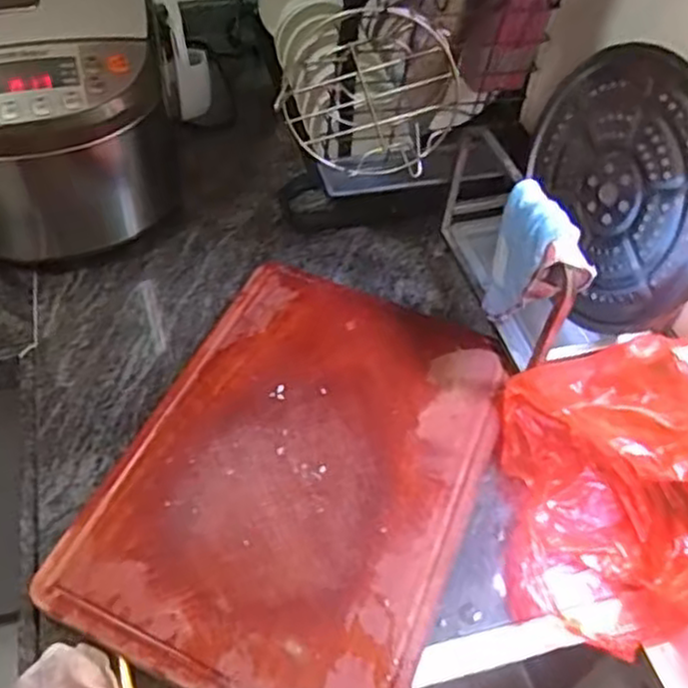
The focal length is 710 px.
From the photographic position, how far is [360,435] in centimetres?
62.2

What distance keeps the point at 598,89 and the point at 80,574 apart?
0.608m

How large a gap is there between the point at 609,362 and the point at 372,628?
30.4 centimetres

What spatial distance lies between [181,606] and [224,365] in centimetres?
21.8

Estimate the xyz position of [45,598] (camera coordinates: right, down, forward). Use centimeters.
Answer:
(-22.0, 18.7, 51.8)

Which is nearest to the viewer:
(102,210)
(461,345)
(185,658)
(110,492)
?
(185,658)

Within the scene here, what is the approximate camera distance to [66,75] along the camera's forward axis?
62.1 cm

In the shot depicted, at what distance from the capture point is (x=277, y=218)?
83.1 cm

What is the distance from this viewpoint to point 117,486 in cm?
57.1

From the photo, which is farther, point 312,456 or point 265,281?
point 265,281

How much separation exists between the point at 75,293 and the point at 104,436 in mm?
185

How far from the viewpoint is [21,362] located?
679 millimetres

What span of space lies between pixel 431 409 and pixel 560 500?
0.425 ft

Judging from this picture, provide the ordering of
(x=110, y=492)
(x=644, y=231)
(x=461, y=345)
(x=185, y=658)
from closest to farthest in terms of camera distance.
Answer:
(x=185, y=658)
(x=110, y=492)
(x=644, y=231)
(x=461, y=345)

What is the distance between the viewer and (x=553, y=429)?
667 mm

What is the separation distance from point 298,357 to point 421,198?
0.946 ft

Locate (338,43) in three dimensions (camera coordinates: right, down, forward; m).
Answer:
(-0.005, -0.252, 0.586)

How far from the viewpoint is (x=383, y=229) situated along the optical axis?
0.830 m

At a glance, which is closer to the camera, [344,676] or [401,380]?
[344,676]

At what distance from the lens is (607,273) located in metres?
0.676

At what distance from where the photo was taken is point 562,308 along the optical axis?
595 mm

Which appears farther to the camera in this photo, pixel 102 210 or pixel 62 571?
pixel 102 210

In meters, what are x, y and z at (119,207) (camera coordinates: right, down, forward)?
(-0.277, -0.169, 0.853)
